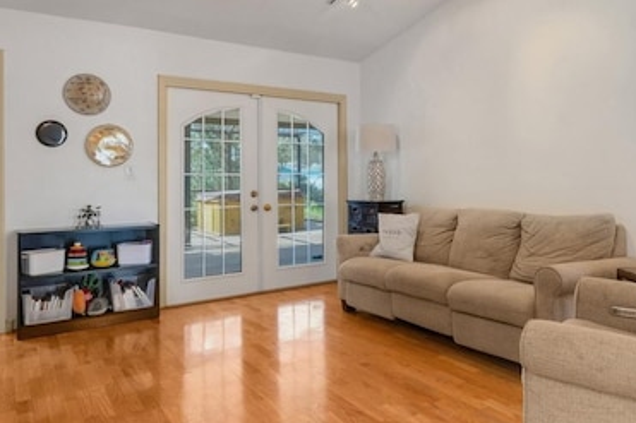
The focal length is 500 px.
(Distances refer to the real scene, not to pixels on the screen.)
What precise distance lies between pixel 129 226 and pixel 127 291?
56 centimetres

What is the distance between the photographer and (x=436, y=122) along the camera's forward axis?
4666 mm

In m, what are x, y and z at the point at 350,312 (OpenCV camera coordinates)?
(0.31, 0.87, 4.40)

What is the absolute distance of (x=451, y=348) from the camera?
345 cm

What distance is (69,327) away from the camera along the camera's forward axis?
4.29 metres

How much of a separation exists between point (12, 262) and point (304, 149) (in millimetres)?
2712

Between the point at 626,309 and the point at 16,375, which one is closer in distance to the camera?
the point at 626,309

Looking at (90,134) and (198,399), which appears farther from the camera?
(90,134)

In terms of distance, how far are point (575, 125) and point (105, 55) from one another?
12.8 feet

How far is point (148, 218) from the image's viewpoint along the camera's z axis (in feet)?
15.5

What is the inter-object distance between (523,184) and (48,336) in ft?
12.7

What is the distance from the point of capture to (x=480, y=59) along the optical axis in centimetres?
410

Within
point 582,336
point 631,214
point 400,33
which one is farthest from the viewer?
point 400,33

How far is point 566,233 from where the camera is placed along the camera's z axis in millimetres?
3226

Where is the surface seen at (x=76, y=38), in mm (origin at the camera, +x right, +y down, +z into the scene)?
(-1985, -1461, 4354)

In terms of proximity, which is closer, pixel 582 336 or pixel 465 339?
pixel 582 336

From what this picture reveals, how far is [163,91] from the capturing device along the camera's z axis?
15.4 ft

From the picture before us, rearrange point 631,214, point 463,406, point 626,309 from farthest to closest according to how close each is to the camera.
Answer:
point 631,214 > point 463,406 > point 626,309

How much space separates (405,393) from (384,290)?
1.20m

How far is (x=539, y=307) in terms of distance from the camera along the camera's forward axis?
277 cm

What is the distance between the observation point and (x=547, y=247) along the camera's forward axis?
3.29m

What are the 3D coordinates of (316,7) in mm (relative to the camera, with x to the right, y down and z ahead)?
(-2, -1849, 4400)

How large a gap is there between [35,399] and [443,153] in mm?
3503
